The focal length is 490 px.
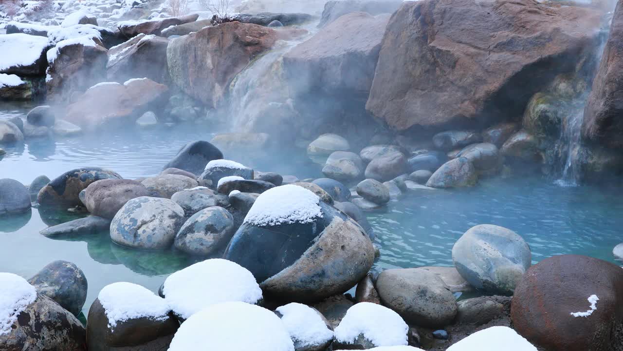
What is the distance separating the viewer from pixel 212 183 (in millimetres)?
5840

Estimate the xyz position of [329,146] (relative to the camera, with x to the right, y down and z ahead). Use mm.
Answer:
(324, -519, 8938)

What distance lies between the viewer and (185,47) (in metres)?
13.1

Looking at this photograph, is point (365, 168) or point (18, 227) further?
point (365, 168)

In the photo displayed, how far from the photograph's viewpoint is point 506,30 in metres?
7.29

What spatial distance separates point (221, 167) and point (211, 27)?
7.24m

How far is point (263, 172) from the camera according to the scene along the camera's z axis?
7.31m

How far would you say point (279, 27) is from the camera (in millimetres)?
14383

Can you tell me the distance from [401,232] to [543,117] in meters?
3.18

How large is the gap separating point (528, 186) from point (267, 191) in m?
4.26

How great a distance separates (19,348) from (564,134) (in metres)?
6.62

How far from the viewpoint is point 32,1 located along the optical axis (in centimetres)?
2936

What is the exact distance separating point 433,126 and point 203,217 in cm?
451

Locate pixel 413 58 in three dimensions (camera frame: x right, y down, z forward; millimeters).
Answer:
(1640, -1874, 7852)

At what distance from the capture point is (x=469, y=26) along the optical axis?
752cm

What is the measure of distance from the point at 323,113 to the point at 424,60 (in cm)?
258

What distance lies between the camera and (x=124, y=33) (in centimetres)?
1853

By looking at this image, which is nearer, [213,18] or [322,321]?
[322,321]

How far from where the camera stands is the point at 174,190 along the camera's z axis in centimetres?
570

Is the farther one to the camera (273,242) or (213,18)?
(213,18)

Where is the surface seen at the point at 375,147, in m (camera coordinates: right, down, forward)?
(1.06, -0.46, 8.22)

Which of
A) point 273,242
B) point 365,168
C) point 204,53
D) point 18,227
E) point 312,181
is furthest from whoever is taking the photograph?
point 204,53

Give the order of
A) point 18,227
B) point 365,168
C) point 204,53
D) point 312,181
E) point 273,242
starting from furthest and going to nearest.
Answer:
point 204,53, point 365,168, point 312,181, point 18,227, point 273,242
